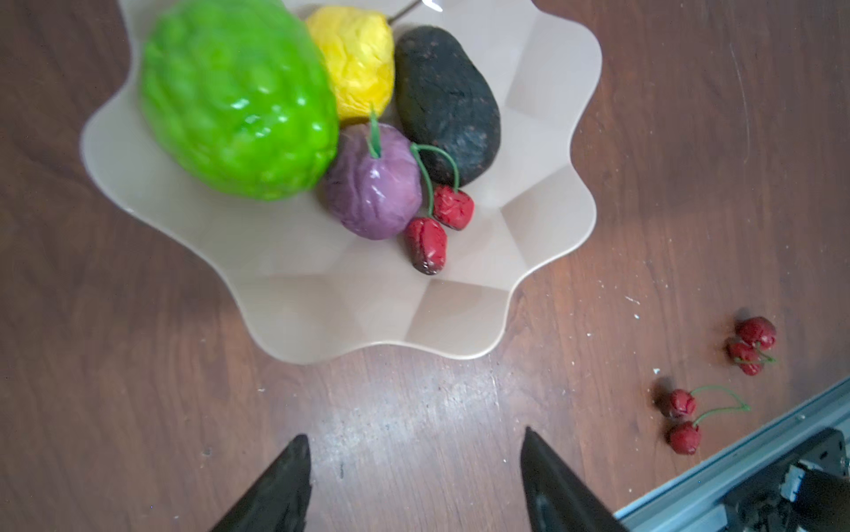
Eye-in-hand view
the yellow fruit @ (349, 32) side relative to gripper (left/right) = Left
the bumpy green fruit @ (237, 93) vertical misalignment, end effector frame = Up by 9.4 cm
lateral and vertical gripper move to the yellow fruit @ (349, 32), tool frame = Left by 3.2 cm, then up by 12.1 cm
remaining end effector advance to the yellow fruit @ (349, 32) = 11.9 cm
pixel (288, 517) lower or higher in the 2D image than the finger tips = Lower
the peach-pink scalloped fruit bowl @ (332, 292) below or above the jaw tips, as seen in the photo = Above
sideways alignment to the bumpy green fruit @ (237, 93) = Left by 6.2 cm
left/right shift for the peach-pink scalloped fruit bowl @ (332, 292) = Left by 4.7 cm
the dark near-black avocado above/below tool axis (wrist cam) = Up by 9.2 cm
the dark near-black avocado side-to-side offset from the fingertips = Right by 1.7 cm
